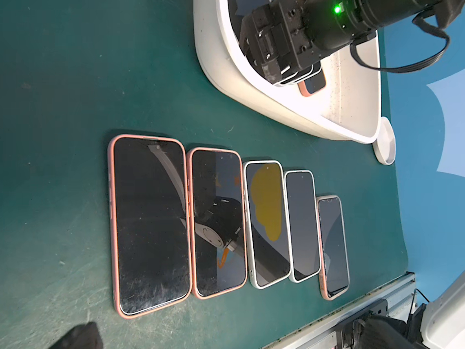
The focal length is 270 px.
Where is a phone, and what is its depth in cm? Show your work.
Position in the image: (146, 161)
Edges: (111, 227), (188, 223)
Span in pixels = sqrt((188 - 111)^2 + (227 - 223)^2) = 77 px
Actual span ≈ 7.3 cm
Distance from the camera = focal length * actual span / span in pixels = 270 * 7.3 / 77 = 25.6 cm
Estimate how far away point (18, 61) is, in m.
0.20
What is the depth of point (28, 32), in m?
0.21
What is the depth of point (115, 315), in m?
0.23
